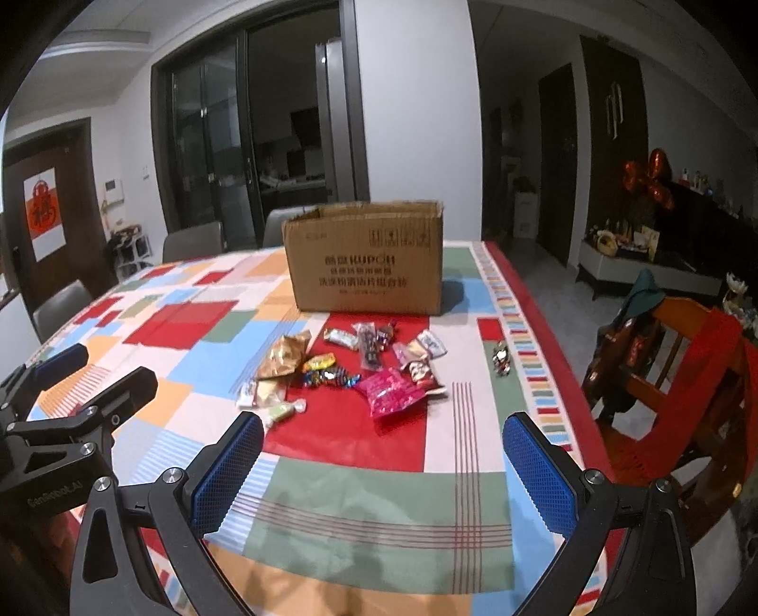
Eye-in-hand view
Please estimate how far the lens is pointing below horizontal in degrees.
Around 29°

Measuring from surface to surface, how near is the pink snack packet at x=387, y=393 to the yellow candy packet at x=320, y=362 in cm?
Around 5 centimeters

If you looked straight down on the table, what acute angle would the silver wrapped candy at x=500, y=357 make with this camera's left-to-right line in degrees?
Around 77°

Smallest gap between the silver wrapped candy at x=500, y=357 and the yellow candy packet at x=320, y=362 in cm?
Around 19 centimeters

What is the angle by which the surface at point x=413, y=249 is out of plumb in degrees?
Around 1°

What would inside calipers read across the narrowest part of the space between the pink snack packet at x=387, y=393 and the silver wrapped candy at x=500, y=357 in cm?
Around 10 centimeters

